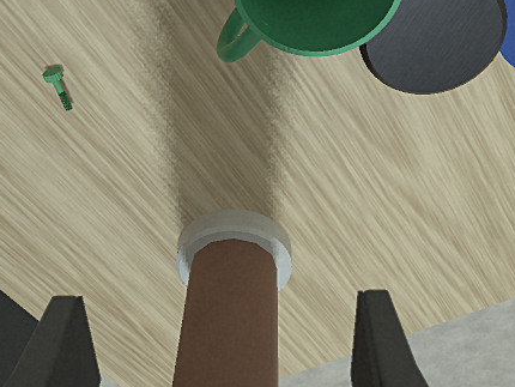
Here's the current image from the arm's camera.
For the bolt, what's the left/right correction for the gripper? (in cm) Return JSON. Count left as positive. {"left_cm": 12.5}
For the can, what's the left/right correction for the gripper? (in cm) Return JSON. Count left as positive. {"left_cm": -10.7}
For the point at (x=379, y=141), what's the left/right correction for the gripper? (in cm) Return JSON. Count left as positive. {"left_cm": -8.8}
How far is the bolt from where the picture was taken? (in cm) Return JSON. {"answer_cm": 40.4}
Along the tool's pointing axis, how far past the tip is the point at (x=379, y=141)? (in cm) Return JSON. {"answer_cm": 28.5}
